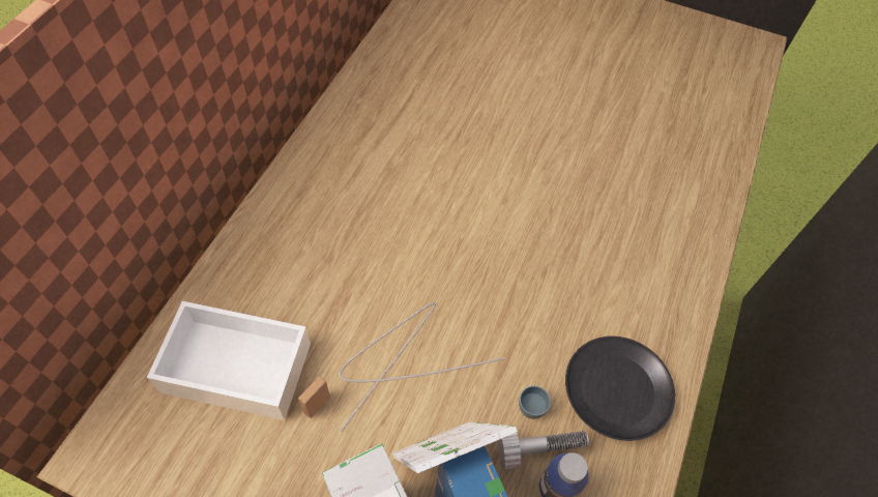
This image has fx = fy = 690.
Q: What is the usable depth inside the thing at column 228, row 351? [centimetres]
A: 4.6
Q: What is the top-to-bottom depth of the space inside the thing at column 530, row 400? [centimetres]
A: 1.8
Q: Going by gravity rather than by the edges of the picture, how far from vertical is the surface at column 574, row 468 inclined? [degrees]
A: 90
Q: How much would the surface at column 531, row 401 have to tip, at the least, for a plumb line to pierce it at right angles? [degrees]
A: 0
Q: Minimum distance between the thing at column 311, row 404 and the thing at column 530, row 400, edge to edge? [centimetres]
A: 23.8
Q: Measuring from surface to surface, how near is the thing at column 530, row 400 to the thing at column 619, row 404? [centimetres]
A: 2.6
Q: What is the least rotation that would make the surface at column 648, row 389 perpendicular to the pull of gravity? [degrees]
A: 1
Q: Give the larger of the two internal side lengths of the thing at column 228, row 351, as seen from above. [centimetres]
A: 15.3
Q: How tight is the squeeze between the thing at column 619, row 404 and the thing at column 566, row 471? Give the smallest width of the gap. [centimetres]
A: 5.9
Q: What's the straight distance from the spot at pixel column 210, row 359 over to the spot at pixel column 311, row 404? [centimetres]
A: 15.9
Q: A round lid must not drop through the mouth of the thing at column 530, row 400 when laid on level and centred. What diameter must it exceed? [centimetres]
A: 3.6
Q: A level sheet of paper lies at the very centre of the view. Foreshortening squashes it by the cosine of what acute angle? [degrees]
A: 32
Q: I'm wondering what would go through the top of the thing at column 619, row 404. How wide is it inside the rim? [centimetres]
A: 13.7
